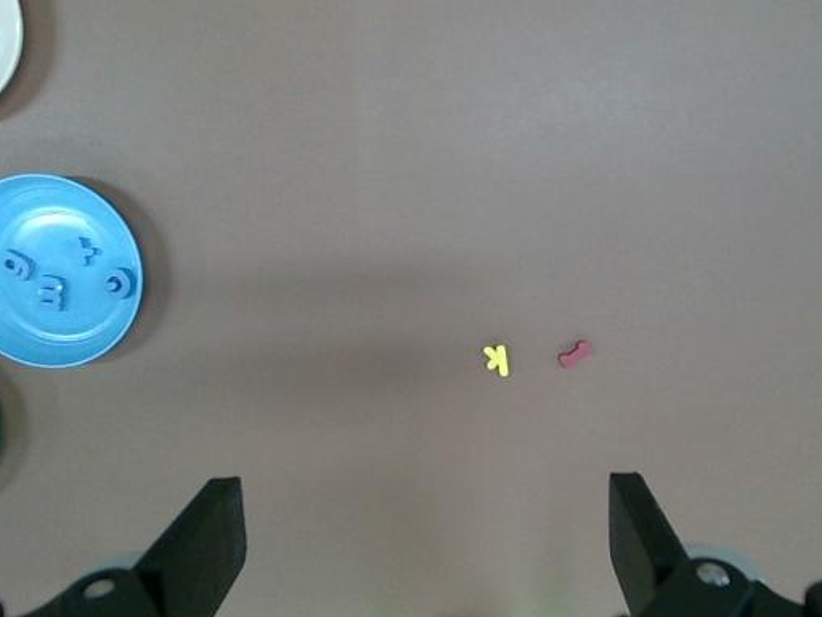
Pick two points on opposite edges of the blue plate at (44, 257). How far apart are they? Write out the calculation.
Actual span ~ 19.5 cm
Edges: (46, 175), (46, 365)
Span in the image = 365 - 175 = 190 px
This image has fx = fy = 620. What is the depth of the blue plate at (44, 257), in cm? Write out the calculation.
Depth = focal length * actual span / span in the image = 620 * 19.5 / 190 = 63.6 cm
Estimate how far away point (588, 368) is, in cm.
65.7
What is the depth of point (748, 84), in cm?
61.3
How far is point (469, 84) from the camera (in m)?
0.616
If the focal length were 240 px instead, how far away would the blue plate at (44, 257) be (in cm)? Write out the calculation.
Depth = focal length * actual span / span in the image = 240 * 19.5 / 190 = 24.6 cm
